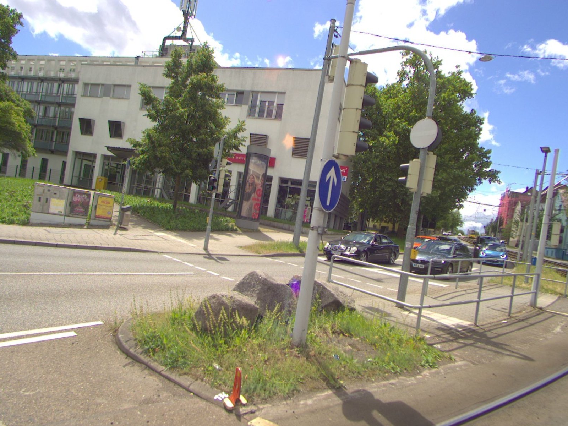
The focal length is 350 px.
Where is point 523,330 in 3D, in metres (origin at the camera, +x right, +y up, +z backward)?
(4.41, -2.09, -6.48)

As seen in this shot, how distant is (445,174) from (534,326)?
939 inches

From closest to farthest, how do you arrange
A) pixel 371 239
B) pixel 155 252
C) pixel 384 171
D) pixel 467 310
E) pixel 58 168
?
1. pixel 467 310
2. pixel 155 252
3. pixel 371 239
4. pixel 384 171
5. pixel 58 168

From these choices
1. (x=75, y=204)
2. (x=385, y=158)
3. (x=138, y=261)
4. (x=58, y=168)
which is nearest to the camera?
(x=138, y=261)

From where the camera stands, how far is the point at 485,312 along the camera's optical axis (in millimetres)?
7719

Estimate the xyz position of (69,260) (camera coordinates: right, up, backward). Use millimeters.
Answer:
(-5182, -1096, -8338)

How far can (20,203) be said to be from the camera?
51.7ft

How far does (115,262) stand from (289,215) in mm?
20643

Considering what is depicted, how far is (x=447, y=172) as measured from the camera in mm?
29767

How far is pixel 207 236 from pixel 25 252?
8335mm

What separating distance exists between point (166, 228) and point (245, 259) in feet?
18.9

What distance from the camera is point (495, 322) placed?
685 cm

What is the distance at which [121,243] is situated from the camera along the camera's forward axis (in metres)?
11.4

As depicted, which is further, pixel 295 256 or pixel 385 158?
pixel 385 158

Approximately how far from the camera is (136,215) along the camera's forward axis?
61.4 ft

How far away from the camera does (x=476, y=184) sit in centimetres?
2959

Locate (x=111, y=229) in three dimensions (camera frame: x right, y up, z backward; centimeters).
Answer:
(-701, -65, -1408)

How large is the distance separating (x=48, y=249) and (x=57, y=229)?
3.59 m

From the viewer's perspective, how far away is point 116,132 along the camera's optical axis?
36.1m

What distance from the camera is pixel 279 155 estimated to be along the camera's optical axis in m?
28.8

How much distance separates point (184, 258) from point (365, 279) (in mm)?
5714

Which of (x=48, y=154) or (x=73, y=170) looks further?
(x=48, y=154)

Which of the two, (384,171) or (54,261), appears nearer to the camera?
(54,261)
